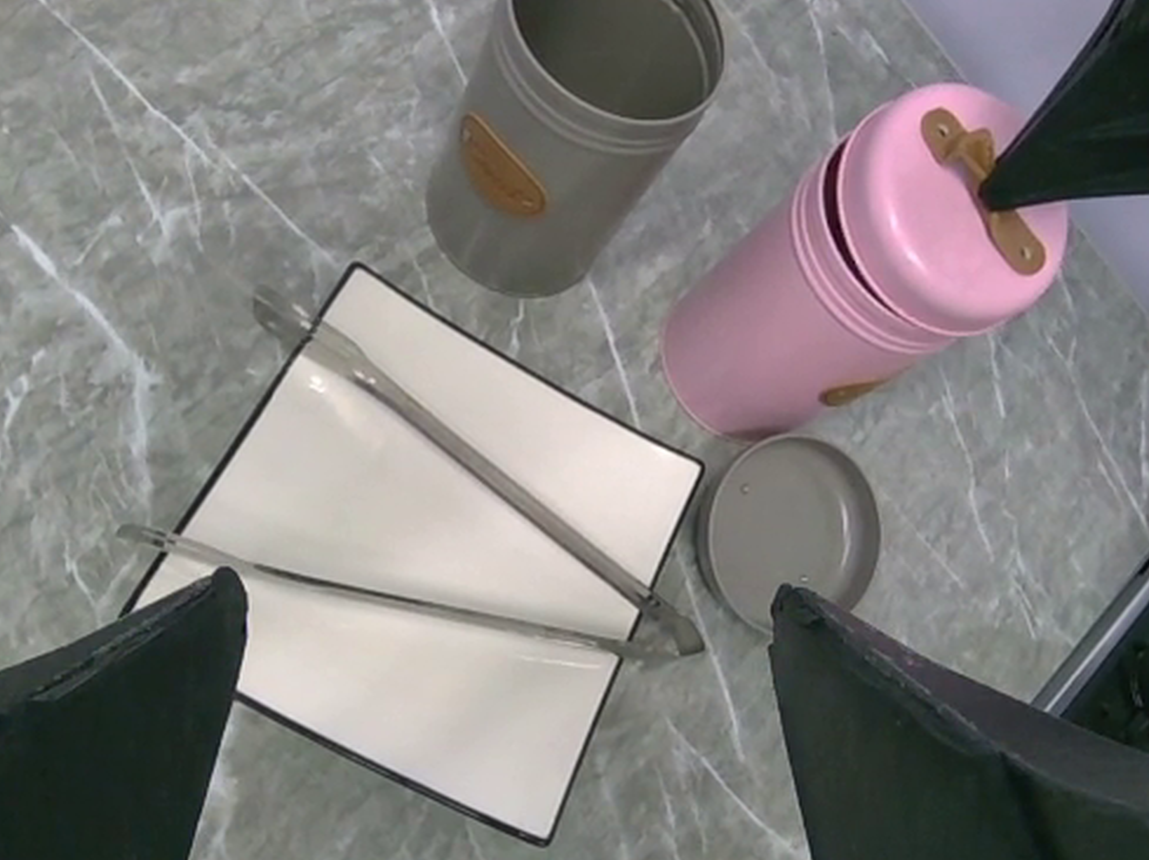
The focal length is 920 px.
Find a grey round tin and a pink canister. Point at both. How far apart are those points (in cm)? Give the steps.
Grey round tin: pixel (600, 69), depth ≈ 46.6 cm
Pink canister: pixel (882, 264), depth ≈ 38.8 cm
Offset across the image ≈ 16.5 cm
Depth offset = 46.6 − 38.8 = 7.8 cm
Straight-line distance = √(offset across the image² + depth offset²) = √(16.5² + 7.8²) = 18.3 cm
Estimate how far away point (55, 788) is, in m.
0.093
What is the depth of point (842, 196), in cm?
39.5
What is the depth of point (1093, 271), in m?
0.695
